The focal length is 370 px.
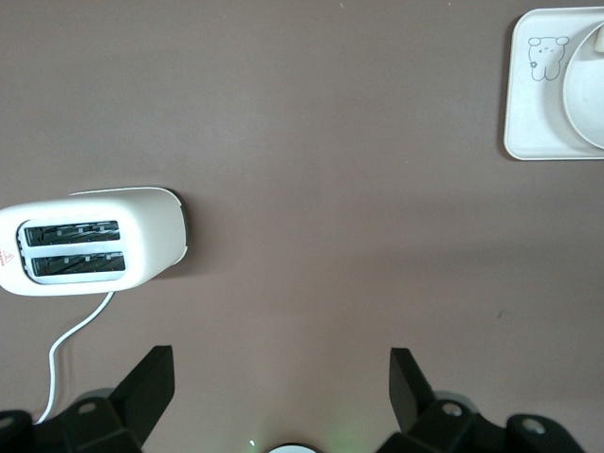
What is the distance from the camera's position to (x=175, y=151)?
2.003 feet

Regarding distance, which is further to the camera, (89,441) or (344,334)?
(344,334)

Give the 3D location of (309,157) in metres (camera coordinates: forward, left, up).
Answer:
(0.603, -0.012, 0.112)

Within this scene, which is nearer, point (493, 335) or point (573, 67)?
point (573, 67)

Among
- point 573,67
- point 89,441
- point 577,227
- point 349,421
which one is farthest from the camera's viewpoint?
point 349,421

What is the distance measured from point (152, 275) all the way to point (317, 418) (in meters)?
0.411

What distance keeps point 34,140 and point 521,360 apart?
3.037ft

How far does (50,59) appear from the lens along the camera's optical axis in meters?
0.594

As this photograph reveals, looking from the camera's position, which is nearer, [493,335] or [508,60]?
[508,60]

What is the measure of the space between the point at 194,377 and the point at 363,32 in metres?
0.661

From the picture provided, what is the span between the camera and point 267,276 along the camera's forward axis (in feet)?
2.099

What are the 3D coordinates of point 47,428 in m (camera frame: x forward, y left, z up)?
(0.104, 0.073, -0.058)

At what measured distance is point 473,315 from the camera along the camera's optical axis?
636mm

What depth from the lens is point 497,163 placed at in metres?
0.591

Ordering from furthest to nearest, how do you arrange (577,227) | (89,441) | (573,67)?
(577,227) > (573,67) > (89,441)

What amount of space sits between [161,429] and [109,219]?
0.466 m

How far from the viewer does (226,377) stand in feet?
2.217

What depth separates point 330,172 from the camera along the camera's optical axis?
606 millimetres

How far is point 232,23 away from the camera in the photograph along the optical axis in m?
0.574

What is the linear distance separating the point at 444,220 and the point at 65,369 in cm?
74.2

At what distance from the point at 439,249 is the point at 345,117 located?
10.63 inches

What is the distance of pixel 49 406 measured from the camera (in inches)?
27.39

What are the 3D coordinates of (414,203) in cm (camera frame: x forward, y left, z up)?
(60.8, -18.7, 3.8)
